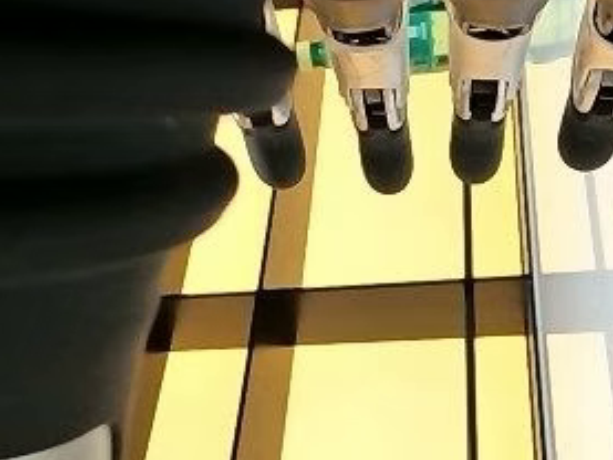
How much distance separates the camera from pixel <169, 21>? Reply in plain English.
Pixel <169, 21> lies at roughly 56 mm from the camera.

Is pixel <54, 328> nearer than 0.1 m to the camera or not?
Yes

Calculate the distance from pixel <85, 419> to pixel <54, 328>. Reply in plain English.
The segment joining pixel <85, 419> and pixel <54, 328> has a length of 11 mm.

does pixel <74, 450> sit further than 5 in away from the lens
No

